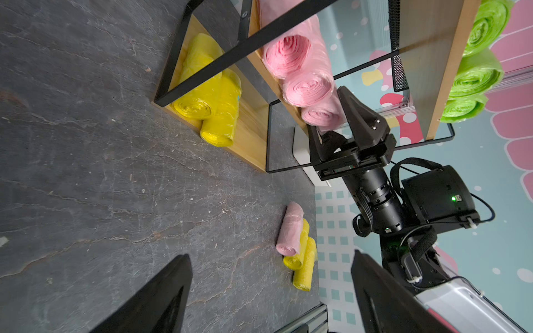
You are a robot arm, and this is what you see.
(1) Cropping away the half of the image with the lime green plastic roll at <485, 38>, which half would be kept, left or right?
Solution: left
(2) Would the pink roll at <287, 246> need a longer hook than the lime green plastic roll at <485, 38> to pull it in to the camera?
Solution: yes
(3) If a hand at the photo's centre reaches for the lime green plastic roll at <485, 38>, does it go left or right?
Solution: right
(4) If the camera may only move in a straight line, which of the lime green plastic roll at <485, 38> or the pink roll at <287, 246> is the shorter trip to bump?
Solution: the lime green plastic roll
